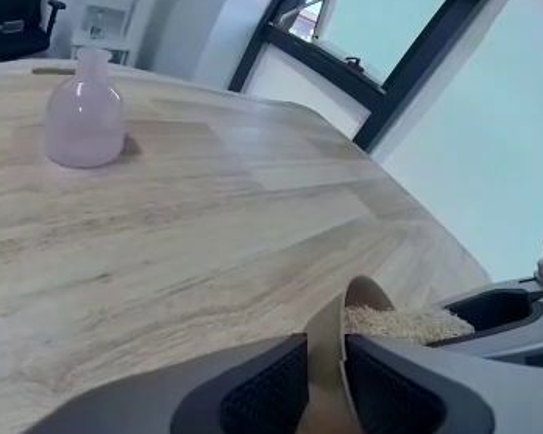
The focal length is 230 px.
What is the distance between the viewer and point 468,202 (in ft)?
2.382

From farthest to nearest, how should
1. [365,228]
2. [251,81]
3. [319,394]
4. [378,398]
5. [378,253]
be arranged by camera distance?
[251,81] > [365,228] > [378,253] > [319,394] > [378,398]

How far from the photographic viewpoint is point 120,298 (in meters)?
0.137

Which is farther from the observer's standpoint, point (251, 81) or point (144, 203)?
point (251, 81)

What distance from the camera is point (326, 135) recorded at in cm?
61.4

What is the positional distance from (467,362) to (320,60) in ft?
4.171

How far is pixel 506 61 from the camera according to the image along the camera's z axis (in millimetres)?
511

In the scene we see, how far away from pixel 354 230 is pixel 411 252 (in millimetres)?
127

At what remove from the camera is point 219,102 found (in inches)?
17.09

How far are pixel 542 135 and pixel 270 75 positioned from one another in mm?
1375

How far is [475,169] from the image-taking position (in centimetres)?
68.9

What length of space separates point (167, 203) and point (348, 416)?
0.204 meters

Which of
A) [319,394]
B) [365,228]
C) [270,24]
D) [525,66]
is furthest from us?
[270,24]

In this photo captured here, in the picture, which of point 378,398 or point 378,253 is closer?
point 378,398

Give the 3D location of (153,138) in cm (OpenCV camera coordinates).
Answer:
(-14.0, -9.1, 26.9)

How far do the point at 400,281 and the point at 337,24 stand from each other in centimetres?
154.4

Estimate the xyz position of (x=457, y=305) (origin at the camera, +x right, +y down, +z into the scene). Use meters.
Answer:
(0.135, 0.068, 0.133)

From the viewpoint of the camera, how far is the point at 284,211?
0.274 meters

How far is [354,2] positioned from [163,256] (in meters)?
1.580

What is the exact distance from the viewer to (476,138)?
2.173 ft

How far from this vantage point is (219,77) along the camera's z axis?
1333 mm

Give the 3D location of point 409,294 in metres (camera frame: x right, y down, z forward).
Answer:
(0.174, 0.102, 0.259)

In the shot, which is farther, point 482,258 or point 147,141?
point 482,258
